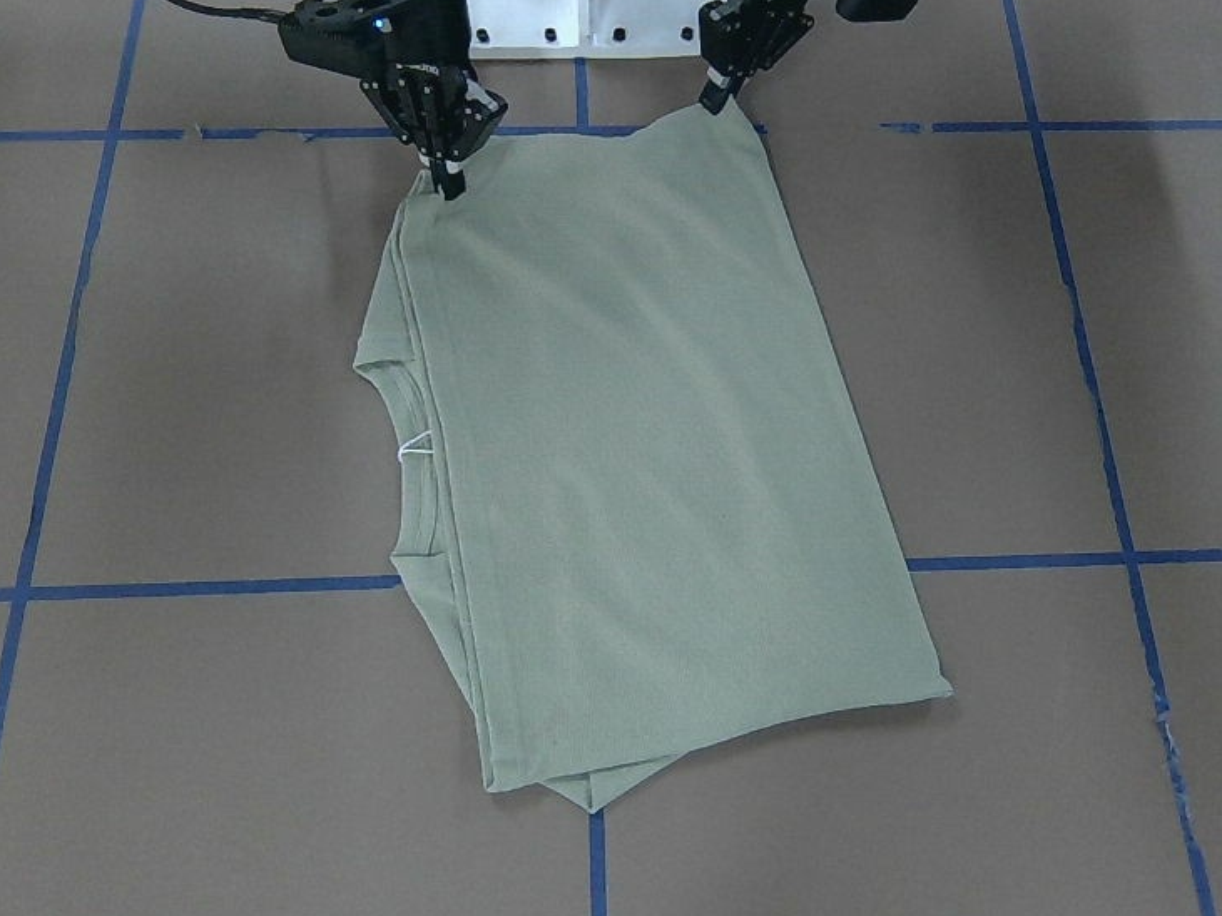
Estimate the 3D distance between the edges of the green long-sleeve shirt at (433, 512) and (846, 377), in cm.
33.1
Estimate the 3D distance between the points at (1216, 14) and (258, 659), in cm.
100.9
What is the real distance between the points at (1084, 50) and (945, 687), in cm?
62.0
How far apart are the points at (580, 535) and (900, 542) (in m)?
0.235
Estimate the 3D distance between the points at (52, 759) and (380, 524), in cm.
26.0
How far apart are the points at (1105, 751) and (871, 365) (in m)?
0.329
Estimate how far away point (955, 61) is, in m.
1.058
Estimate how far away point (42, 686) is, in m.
0.783
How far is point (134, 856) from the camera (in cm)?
74.4
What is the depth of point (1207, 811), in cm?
78.4
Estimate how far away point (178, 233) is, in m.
0.935
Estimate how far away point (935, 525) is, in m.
0.859
